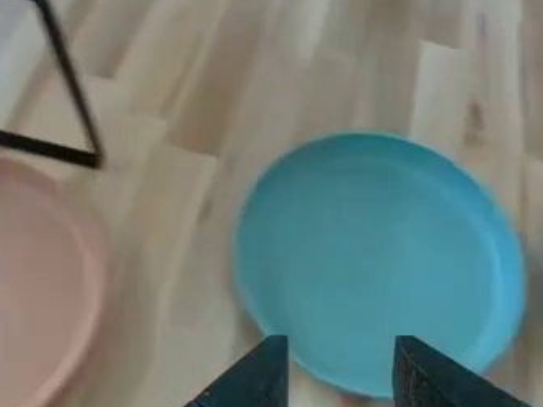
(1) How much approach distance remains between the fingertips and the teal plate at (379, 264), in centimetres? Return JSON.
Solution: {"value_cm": 23.3}
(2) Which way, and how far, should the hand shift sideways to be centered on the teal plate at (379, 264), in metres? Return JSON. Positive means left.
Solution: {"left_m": -0.041}
